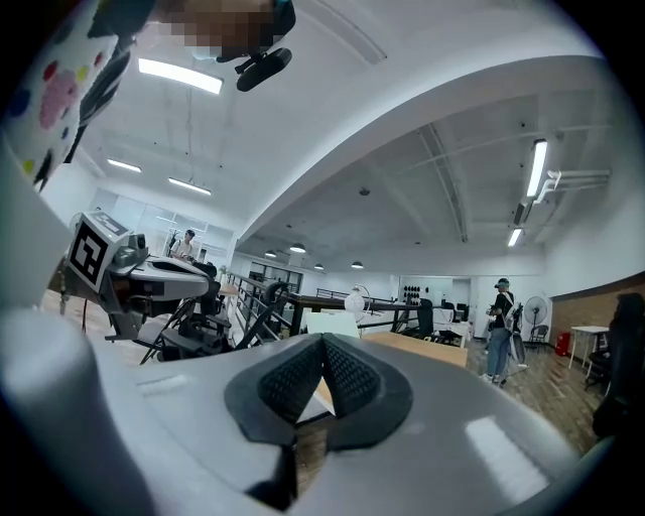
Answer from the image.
[request] how far between point (373,174) and point (242,149)
Give it in feet.
[reply] About 9.3 feet.
[request] Tell me which of point (321,284) and point (213,159) sits nearer to the lens.
[reply] The nearer one is point (213,159).
[request] Give me the depth of point (412,332). Give it in feet.
[reply] I'd estimate 8.0 feet.
[request] How far away from the viewer does point (277,125) sit? Give it in feet.
[reply] About 6.7 feet from the camera.
[request] Is point (242,149) more distant from the camera than 20 feet?
[reply] no
[request] ok so point (274,301) and point (373,174), which one is further away from the camera in this shot
[reply] Point (373,174).
